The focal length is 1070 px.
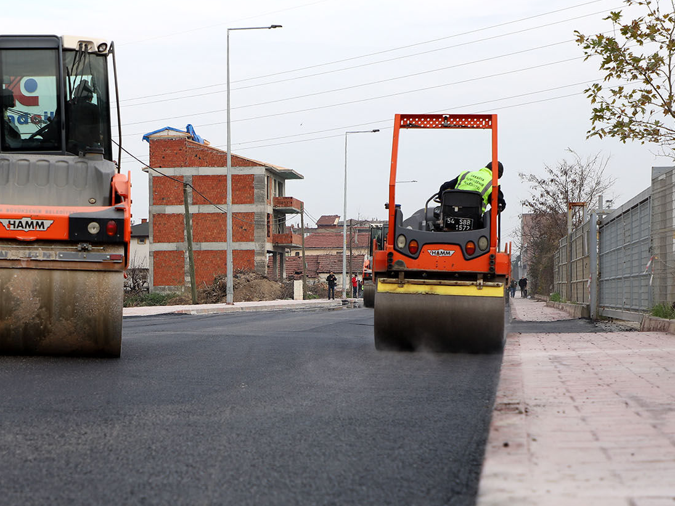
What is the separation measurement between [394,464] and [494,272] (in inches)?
284

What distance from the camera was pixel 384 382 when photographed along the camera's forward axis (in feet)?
27.7

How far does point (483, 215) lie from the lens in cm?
1232

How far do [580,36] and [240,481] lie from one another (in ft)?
56.8

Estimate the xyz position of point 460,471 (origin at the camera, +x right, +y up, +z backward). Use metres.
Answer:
(0.52, -0.93, -4.62)

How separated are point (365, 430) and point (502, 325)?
20.8 ft

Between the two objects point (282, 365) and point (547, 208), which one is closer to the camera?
point (282, 365)

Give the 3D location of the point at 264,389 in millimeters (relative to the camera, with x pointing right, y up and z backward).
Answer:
(-524, -985, -7713)

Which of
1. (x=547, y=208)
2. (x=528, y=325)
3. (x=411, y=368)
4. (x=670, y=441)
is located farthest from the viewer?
(x=547, y=208)

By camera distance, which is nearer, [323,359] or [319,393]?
[319,393]

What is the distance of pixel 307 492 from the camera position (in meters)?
4.11

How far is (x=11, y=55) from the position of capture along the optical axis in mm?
10984

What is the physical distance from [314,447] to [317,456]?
23 cm

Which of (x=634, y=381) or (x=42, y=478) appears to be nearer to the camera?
(x=42, y=478)

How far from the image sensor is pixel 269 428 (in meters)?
5.72

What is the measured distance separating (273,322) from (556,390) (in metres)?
14.7

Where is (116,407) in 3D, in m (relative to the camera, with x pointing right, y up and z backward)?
(-1.36, -0.95, -6.48)

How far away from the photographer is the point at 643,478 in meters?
4.20

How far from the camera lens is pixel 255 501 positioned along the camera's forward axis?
3.90m

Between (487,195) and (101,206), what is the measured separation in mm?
4592

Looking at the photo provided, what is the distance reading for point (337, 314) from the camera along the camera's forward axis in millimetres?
29312

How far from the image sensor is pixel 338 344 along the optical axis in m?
13.4

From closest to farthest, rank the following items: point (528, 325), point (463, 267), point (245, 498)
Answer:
point (245, 498)
point (463, 267)
point (528, 325)
